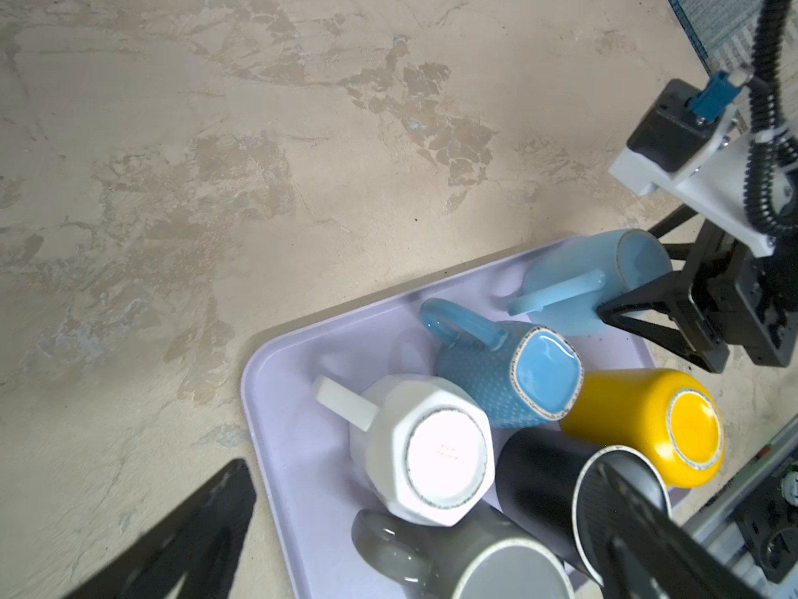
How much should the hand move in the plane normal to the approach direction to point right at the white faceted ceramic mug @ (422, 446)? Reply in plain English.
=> Move the gripper 1 millimetre left and 53 millimetres down.
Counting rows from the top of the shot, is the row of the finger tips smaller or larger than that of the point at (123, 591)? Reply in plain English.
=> The row number is smaller for the finger tips.
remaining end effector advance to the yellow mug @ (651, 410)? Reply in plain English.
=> 116 millimetres forward.
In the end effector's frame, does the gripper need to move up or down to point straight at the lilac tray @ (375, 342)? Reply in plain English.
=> To aim directly at the lilac tray @ (375, 342), the end effector must shift, in its own frame, down.
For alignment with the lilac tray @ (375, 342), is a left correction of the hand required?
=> Yes.
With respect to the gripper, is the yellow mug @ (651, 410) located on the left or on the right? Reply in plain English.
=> Right, judging by the image.
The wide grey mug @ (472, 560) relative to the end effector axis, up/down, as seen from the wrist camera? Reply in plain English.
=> About 95 millimetres down.
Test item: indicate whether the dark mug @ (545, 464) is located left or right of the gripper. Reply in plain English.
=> I'm going with right.
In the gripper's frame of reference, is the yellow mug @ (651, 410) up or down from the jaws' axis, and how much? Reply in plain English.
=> The up/down offset of the yellow mug @ (651, 410) from the tool axis, in the gripper's own frame, is 93 millimetres down.
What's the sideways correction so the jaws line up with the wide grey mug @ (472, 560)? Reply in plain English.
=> Roughly 23 millimetres right.
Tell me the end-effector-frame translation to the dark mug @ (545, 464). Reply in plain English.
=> The fingertips will meet the dark mug @ (545, 464) after a gripper-frame move of 88 millimetres right, 128 millimetres down and 101 millimetres forward.
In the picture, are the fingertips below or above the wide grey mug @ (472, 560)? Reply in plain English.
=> The fingertips appear above the wide grey mug @ (472, 560) in the picture.
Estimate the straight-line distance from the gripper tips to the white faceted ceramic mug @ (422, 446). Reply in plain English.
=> Looks like 76 millimetres.
